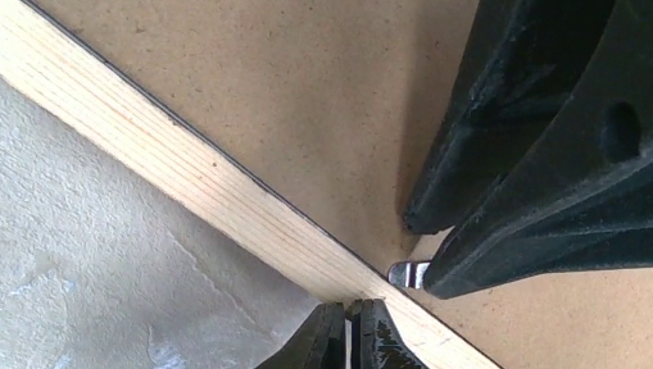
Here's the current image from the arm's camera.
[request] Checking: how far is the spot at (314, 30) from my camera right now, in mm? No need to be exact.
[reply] 139
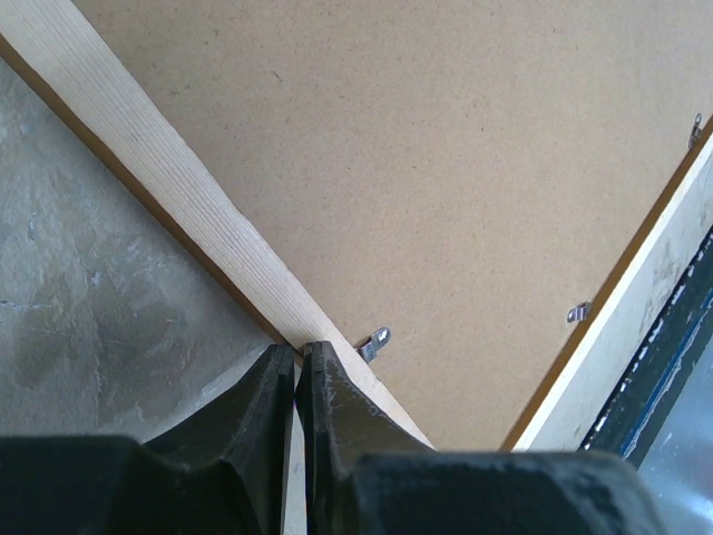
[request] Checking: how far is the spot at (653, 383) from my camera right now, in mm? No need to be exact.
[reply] 425
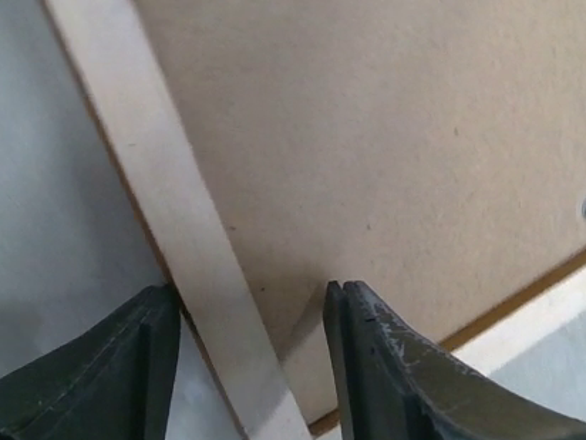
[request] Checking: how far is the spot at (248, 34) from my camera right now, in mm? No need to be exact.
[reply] 133
